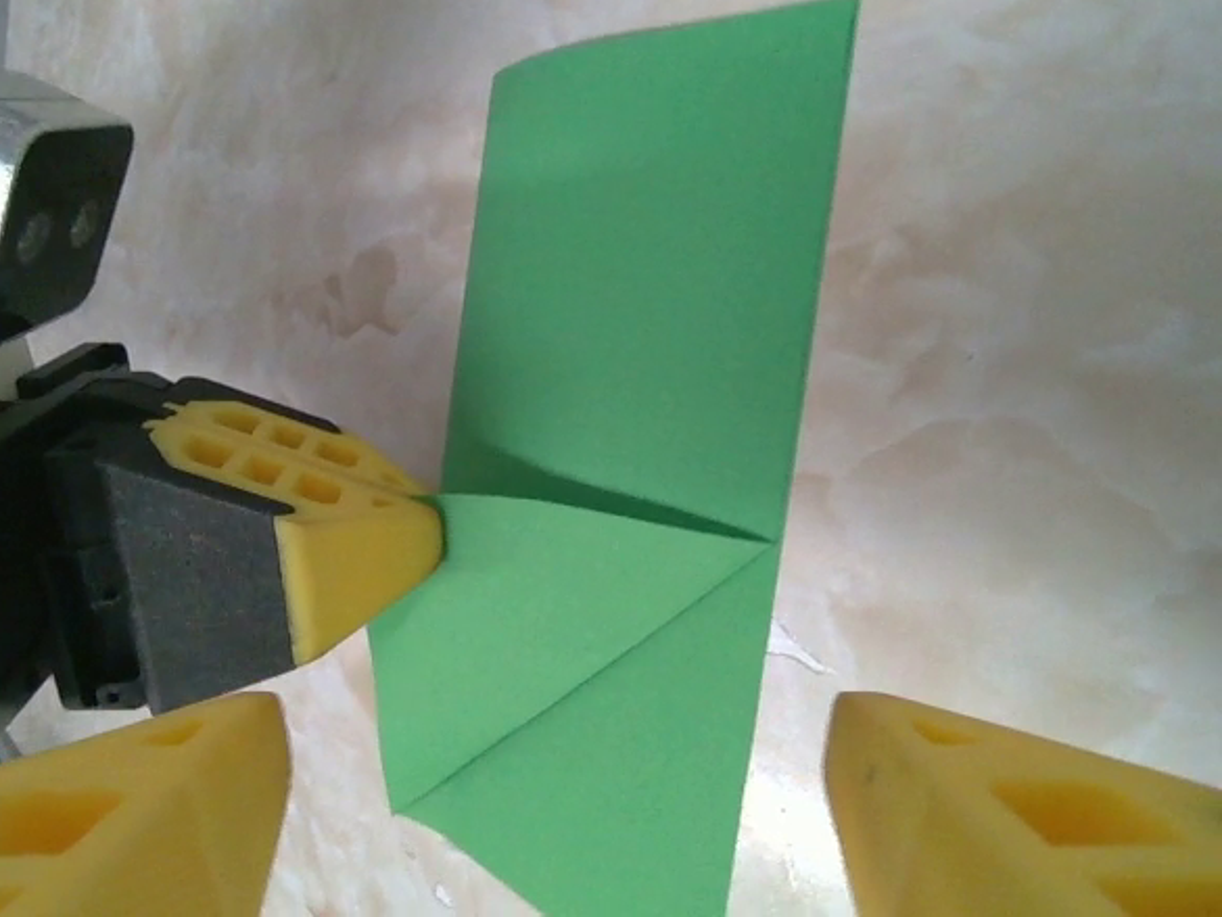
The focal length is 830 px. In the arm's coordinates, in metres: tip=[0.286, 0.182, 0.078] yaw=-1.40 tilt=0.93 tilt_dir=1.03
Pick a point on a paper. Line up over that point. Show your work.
Paper: pixel (569, 675)
Spot straight below the gripper: (837, 657)
Error right in the picture: about -0.061 m
Error up in the picture: about -0.011 m
Picture right, in the arm's axes = (cos(yaw), sin(yaw)) = (cos(-1.40), sin(-1.40)) = (0.170, -0.985)
Picture up, in the arm's axes = (-sin(yaw), cos(yaw)) = (0.985, 0.170)
Move = error right * picture right + error up * picture up = -0.061 * (0.170, -0.985) + (-0.011) * (0.985, 0.170) = (-0.021, 0.058) m
Goal = tip + move = (0.286, 0.182) + (-0.021, 0.058) = (0.265, 0.240) m
Length of the move = sqrt((-0.021)^2 + 0.058^2) = 0.062 m
Lined up to begin with (within 0.02 m)? 0.062 >= 0.02, so no
